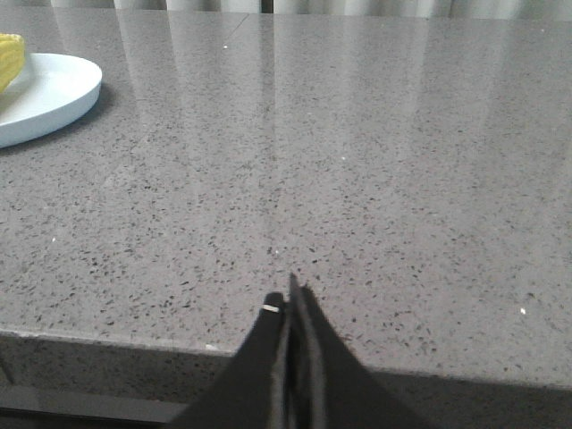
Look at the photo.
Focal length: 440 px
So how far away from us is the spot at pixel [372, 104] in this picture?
38.3 centimetres
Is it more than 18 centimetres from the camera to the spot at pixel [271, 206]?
yes
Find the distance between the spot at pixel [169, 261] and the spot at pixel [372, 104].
24.3 centimetres
